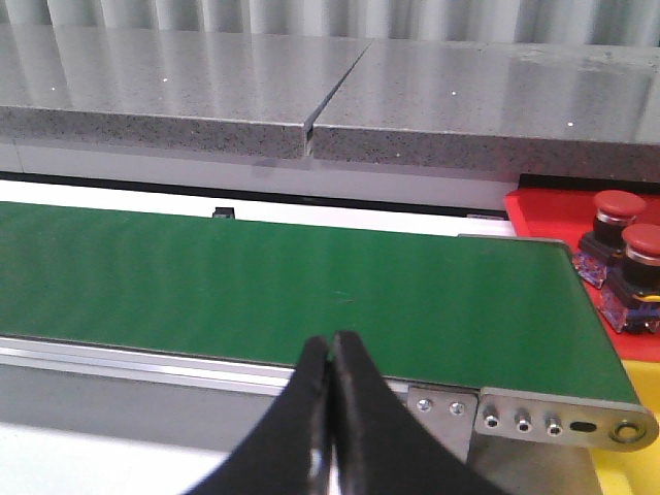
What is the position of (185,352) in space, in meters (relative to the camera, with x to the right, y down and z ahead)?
(-0.075, 0.061, 0.268)

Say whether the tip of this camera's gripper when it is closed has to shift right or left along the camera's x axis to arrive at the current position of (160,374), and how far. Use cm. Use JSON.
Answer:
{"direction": "left", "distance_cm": 9.2}

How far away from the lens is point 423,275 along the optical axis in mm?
330

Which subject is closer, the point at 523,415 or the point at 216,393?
the point at 523,415

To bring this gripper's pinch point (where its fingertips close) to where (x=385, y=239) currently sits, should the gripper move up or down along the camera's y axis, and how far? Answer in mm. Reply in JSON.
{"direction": "up", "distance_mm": 29}

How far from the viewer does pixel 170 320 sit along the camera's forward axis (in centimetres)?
29.0

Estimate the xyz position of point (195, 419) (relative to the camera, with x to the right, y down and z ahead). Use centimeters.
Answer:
(-7.4, 10.3, 28.7)

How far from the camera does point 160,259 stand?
1.129 feet

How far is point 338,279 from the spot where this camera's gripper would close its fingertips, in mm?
210

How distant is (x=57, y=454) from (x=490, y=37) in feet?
3.381

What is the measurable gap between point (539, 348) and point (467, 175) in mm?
288

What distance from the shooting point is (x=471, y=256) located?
1.153 feet

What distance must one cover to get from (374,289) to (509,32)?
2.913 feet

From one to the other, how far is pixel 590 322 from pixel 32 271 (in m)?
0.343

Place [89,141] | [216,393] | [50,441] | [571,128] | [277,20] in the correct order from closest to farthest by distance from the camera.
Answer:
[216,393]
[50,441]
[571,128]
[89,141]
[277,20]

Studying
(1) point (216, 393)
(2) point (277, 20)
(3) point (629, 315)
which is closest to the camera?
(1) point (216, 393)

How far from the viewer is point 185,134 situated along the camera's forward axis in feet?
1.801

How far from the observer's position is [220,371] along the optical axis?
0.877 feet

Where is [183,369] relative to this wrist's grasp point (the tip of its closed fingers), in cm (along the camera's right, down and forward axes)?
(-7.9, 3.9, 15.4)

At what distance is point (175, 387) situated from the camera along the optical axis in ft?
0.908

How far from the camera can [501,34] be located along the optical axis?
1.025m

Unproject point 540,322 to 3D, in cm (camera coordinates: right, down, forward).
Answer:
(12.2, 4.9, 29.2)

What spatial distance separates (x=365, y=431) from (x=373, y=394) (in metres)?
0.011

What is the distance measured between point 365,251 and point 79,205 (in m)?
0.375

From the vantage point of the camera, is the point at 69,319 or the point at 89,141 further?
the point at 89,141

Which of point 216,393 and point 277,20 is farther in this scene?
point 277,20

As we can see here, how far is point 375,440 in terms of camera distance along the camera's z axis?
7.2cm
